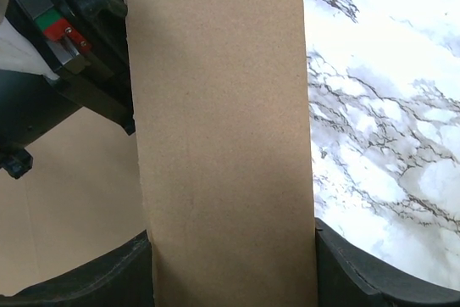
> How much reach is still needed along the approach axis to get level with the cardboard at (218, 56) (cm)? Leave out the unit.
2.0
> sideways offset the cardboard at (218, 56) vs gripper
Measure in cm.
0.5 left
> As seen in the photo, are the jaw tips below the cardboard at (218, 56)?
yes
